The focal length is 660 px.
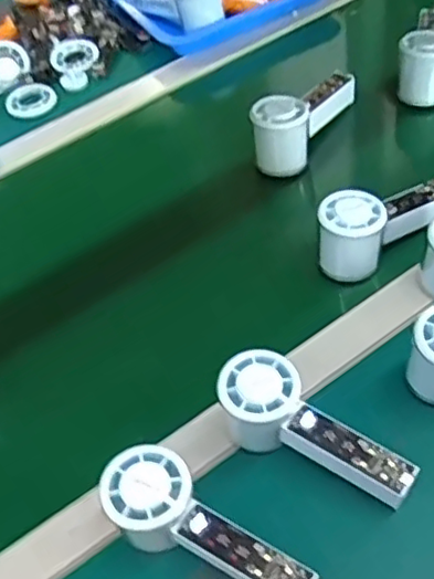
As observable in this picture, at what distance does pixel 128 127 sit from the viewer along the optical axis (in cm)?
87.6

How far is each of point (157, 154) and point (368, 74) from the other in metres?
0.354

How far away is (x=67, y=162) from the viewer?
85.4 cm

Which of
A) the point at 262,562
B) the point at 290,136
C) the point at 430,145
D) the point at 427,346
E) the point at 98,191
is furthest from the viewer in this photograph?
the point at 98,191

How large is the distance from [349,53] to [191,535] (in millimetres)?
783

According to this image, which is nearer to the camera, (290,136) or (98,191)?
(290,136)

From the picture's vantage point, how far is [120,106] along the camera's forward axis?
863 millimetres

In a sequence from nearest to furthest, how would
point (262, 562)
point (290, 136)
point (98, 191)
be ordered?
point (262, 562) → point (290, 136) → point (98, 191)

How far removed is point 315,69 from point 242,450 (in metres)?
0.657

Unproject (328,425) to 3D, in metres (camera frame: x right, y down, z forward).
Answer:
(0.079, 0.096, 0.455)

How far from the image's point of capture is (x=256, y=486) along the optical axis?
0.476m

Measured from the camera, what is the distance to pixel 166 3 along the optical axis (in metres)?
0.903

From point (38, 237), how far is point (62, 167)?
0.088 m

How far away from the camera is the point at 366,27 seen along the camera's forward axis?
97.5cm

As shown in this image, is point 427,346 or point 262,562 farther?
point 427,346

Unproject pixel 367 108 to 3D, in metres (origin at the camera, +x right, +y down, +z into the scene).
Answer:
(0.234, -0.273, 1.057)

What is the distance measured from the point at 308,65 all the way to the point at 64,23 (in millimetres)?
322

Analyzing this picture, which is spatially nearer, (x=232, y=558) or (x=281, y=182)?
(x=232, y=558)

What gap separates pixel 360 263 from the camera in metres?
0.583

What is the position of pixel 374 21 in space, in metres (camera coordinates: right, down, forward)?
(0.223, -0.366, 0.973)

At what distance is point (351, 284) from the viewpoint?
61.2 cm

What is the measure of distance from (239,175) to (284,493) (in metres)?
0.381

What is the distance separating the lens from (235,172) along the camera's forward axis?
2.421 feet
